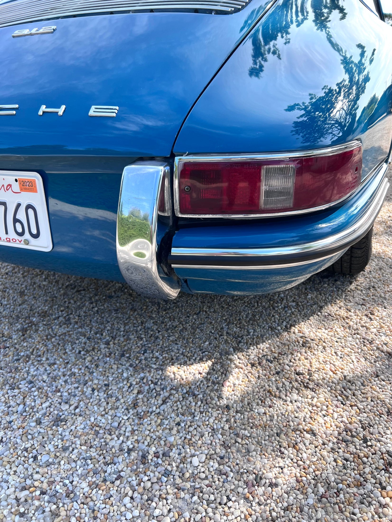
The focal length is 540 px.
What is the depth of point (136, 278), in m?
0.932
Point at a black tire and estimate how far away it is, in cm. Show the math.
Pixel: (355, 256)
Edge pixels: (339, 273), (372, 227)
Apparent size = sqrt((372 - 339)^2 + (273 - 227)^2) = 57 px
Real size: about 15.4 cm
Depth = focal length * real size / apparent size = 540 * 15.4 / 57 = 145.9 cm
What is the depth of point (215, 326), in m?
1.318
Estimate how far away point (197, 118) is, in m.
0.863
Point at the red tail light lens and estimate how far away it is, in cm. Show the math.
Pixel: (266, 183)
Edge pixels: (179, 192), (359, 175)
Apparent size = sqrt((359 - 179)^2 + (192 - 175)^2) = 181 px
Real size: about 29.6 cm
Depth = focal length * real size / apparent size = 540 * 29.6 / 181 = 88.3 cm
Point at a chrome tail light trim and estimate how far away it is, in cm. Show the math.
Pixel: (259, 157)
Edge pixels: (174, 188), (360, 146)
Apparent size = sqrt((360 - 174)^2 + (188 - 146)^2) = 191 px
Real size: about 30.6 cm
Depth = focal length * real size / apparent size = 540 * 30.6 / 191 = 86.5 cm
